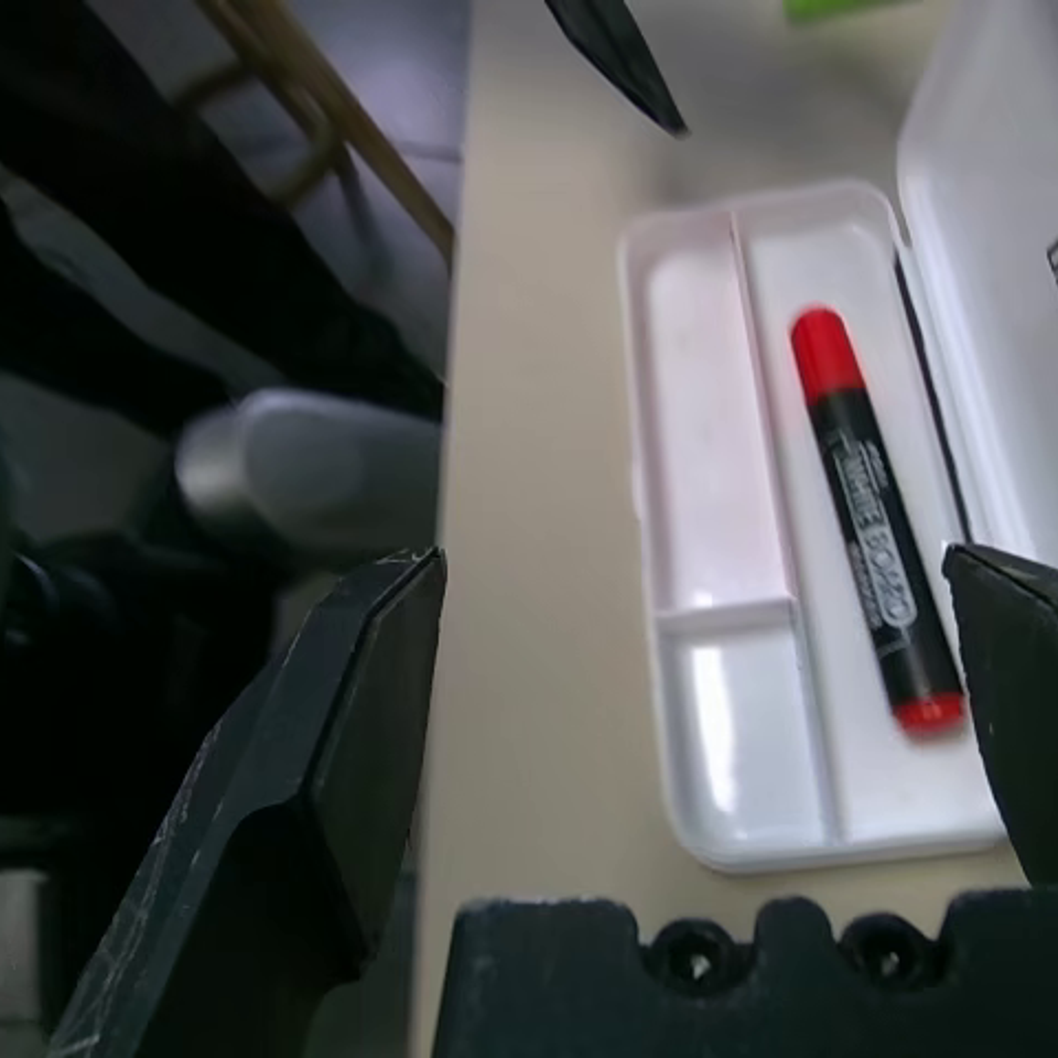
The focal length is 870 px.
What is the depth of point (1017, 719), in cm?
9.9
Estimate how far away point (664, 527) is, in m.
0.249
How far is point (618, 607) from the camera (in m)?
0.246
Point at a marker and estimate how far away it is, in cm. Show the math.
Position in the image: (922, 688)
Opposite edges: (842, 530), (904, 512)
Size in pixels = √((904 - 842)² + (530 - 512)²) = 65 px
True size ≈ 1.6 cm
Distance from the camera = focal length × true size / size in pixels = 870 × 1.6 / 65 = 21.4 cm
